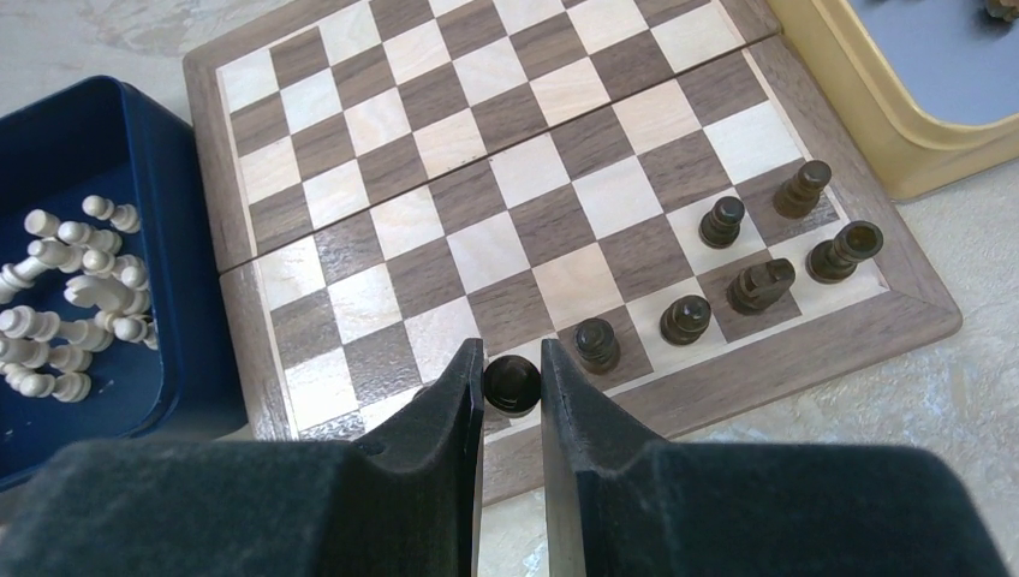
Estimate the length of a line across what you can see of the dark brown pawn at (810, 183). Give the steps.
Real span ≈ 2.7 cm
Edges: (780, 214), (828, 166)
Span in the image = √((828 - 780)² + (214 - 166)²) = 68 px
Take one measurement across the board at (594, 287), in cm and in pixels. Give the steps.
Real span ≈ 28.4 cm
Edges: (251, 419), (874, 181)
Span in the image = √((874 - 251)² + (419 - 181)²) = 667 px
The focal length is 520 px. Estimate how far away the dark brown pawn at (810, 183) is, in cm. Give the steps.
Distance = focal length × real span / span in the image = 520 × 2.7 / 68 = 20.6 cm
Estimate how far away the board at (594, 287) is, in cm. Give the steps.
Distance = focal length × real span / span in the image = 520 × 28.4 / 667 = 22.1 cm
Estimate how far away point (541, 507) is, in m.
0.227
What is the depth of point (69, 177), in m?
0.310
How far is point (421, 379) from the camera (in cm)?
22.4
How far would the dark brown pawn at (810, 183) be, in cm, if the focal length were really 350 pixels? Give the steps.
Distance = focal length × real span / span in the image = 350 × 2.7 / 68 = 13.9 cm
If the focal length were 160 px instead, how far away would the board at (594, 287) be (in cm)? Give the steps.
Distance = focal length × real span / span in the image = 160 × 28.4 / 667 = 6.8 cm
